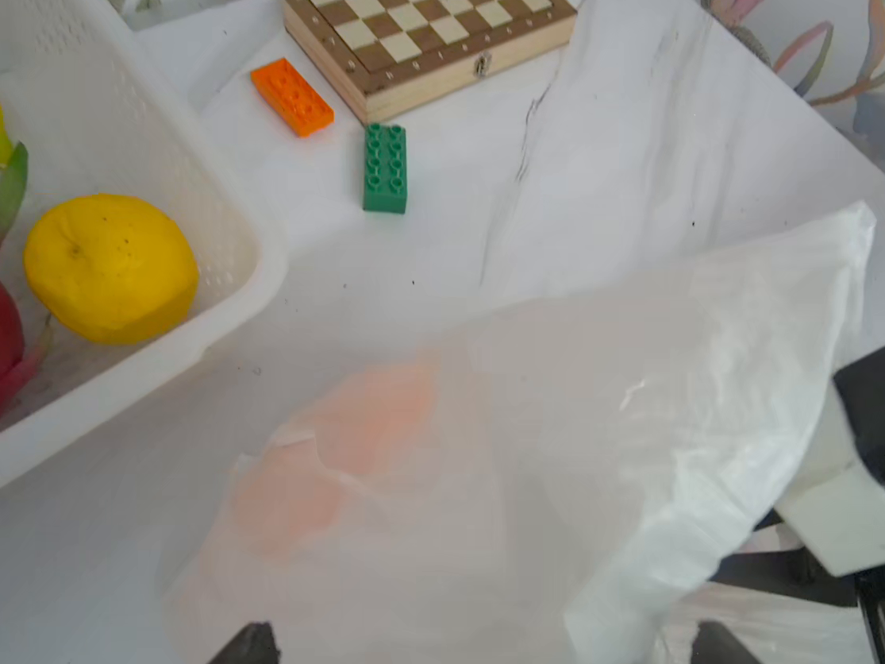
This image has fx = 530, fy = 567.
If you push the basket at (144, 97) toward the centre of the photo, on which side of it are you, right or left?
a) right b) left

b

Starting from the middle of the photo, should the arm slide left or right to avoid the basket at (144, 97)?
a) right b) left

a

